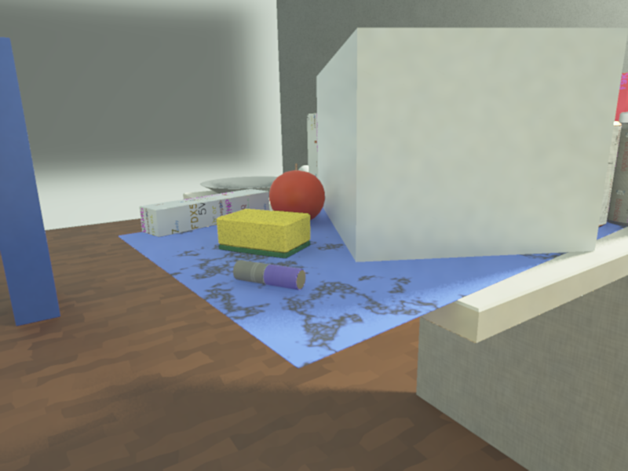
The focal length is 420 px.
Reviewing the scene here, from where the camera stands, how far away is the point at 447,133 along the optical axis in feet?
1.35

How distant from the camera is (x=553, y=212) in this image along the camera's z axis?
441 millimetres

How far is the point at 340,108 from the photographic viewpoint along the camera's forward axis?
49.6 cm

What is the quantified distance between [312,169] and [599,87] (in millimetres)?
603

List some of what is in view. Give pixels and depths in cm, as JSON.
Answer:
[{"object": "sponge", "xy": [264, 232], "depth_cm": 45.3}, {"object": "battery", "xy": [269, 275], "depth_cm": 36.5}, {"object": "box", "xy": [198, 211], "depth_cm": 58.7}]

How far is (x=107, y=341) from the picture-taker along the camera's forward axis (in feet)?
6.53

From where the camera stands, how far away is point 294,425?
1406 millimetres

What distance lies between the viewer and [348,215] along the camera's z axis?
18.36 inches

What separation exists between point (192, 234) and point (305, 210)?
6.07 inches

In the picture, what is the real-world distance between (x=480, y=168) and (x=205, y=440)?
1.27m

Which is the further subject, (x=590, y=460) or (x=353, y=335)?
(x=590, y=460)

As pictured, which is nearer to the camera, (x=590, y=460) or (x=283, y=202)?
(x=283, y=202)

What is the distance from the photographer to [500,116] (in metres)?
0.41

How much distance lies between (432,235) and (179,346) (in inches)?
68.43

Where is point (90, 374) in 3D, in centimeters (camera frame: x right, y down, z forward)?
(-90.4, 56.4, 171.8)

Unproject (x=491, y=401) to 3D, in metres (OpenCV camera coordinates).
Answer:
(0.534, 0.499, 1.275)

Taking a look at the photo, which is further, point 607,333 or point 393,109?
point 607,333

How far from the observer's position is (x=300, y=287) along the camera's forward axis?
0.36 m
